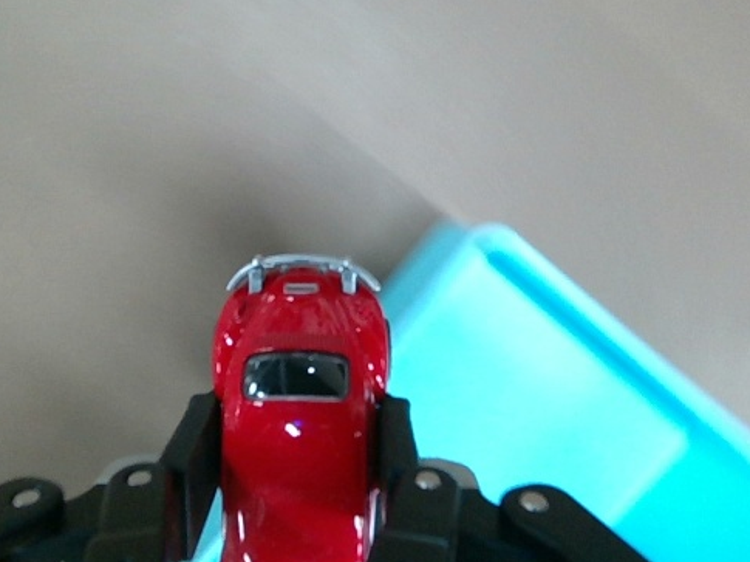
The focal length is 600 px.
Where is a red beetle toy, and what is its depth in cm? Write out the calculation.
Location: (299, 418)
Edges: (221, 420), (376, 420)
Apparent size = 376 − 221 = 155 px
True size ≈ 3.6 cm
Depth = focal length × true size ÷ apparent size = 600 × 3.6 ÷ 155 = 13.9 cm
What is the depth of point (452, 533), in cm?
10.1
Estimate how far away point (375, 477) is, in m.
0.14
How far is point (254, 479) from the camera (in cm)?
13.5
